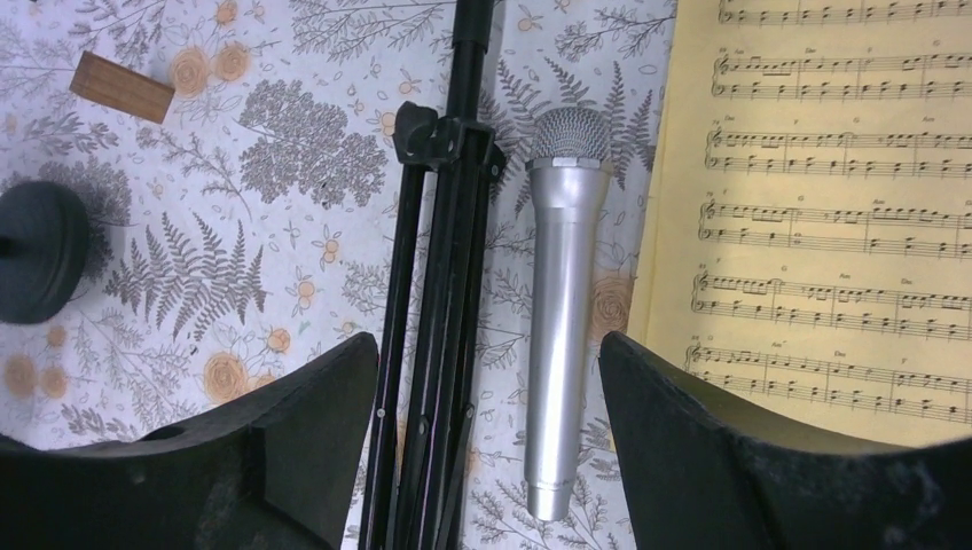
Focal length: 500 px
Which would a vertical shutter slit moving right-to-left across the frame expose first, the small wooden block seen at (109, 85) or the silver microphone?
1) the small wooden block 2) the silver microphone
Answer:
2
Which way, right or left in the image, would the silver microphone be shoved if the black disc were pushed straight into it?
1) right 2) left
Answer:
1
Suppose I mirror this picture across its horizontal axis. Would the yellow sheet music then appear on the left or right?
1) left 2) right
Answer:
2
Which would a vertical shutter slit moving right-to-left across the frame expose last, the small wooden block seen at (109, 85) or the yellow sheet music?
1) the yellow sheet music 2) the small wooden block
Answer:
2
If this photo were rotated 90 degrees counterclockwise, would the black disc end up nearer the top or bottom?
1) top 2) bottom
Answer:
2
